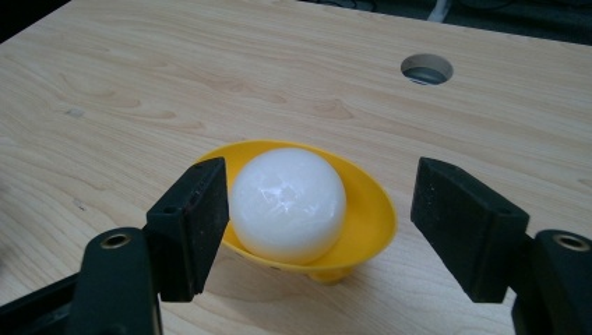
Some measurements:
Q1. Does this frame include the yellow bowl? Write 1 for yes and 0 for no.
A1. 1

Q2. Work out how far the spot at (312, 197) is from the camera's viewpoint. Give it in centimeters. Number only.
A2. 16.2

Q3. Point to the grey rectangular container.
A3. Not found.

Q4. what is distance of the white ball to the camera
Give it in centimeters. Number only.
A4. 16.1

